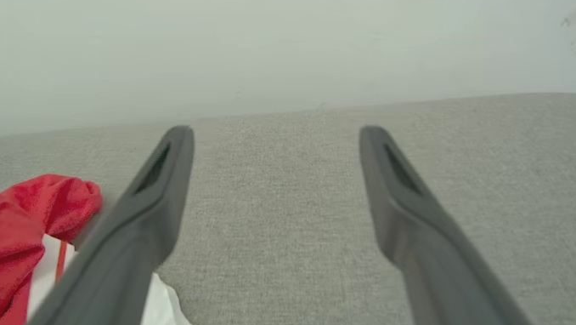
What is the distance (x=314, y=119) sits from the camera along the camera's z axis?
1.458 ft

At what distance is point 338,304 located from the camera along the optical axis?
0.256 meters

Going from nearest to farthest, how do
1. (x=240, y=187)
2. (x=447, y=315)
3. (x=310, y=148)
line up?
(x=447, y=315) → (x=240, y=187) → (x=310, y=148)

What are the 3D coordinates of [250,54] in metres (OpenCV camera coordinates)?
(-0.056, -0.161, 0.596)

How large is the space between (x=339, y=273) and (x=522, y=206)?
147 mm

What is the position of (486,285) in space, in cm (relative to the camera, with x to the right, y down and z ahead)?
(3.2, 2.0, 7.0)

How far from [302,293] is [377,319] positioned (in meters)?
0.046

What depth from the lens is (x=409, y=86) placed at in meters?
0.620

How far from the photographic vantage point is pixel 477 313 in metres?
0.067

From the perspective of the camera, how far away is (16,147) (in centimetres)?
46.5

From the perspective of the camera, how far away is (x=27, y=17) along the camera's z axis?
0.571m

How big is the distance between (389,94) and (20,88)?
59.1cm

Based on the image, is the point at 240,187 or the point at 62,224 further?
the point at 240,187

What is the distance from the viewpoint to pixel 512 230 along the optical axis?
0.954ft

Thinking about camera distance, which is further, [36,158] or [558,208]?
[36,158]

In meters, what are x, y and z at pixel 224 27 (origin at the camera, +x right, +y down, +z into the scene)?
(-0.091, -0.194, 0.574)

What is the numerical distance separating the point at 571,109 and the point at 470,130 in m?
0.118

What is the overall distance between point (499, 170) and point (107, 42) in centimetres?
54.0

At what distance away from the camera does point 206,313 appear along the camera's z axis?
259 millimetres

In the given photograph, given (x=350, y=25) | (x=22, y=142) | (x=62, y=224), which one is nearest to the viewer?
(x=62, y=224)

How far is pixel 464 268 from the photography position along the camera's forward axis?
0.239 feet

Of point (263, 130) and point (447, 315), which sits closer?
point (447, 315)

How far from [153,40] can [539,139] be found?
0.500 m
